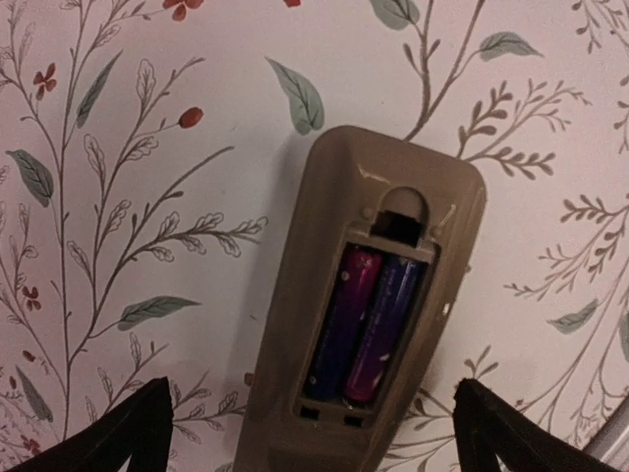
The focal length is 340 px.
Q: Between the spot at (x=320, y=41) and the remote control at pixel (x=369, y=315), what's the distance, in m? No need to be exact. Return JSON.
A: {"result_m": 0.08}
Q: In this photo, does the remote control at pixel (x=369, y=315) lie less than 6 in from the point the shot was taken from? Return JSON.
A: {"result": true}
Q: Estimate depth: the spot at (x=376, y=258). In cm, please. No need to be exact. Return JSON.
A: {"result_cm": 8}
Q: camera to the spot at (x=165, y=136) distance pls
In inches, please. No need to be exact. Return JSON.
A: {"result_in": 4}
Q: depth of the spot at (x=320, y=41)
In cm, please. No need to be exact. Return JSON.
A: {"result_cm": 9}
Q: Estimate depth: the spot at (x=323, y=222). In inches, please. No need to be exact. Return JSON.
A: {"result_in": 3}
